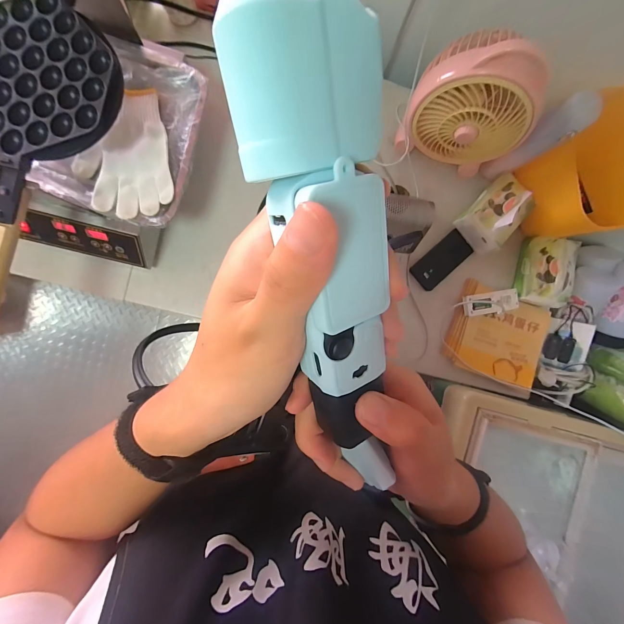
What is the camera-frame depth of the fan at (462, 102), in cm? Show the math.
Edges: (519, 34), (462, 175)
Real size parallel to the image plane ≈ 27.5 cm
Size in the image = sqrt((519 - 462)^2 + (175 - 34)^2) = 152 px
Focal length ≈ 300 px
Distance from the camera = focal length * real size / size in the image = 300 * 27.5 / 152 = 54.3 cm
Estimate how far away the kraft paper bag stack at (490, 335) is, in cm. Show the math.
Edges: (451, 319), (541, 351)
Real size parallel to the image plane ≈ 21.2 cm
Size in the image = sqrt((541 - 451)^2 + (351 - 319)^2) = 96 px
Distance from the camera = focal length * real size / size in the image = 300 * 21.2 / 96 = 66.2 cm
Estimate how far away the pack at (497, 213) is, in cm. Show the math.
Edges: (522, 186), (468, 244)
Real size parallel to the image plane ≈ 16.6 cm
Size in the image = sqrt((522 - 468)^2 + (244 - 186)^2) = 79 px
Distance from the camera = focal length * real size / size in the image = 300 * 16.6 / 79 = 63.0 cm
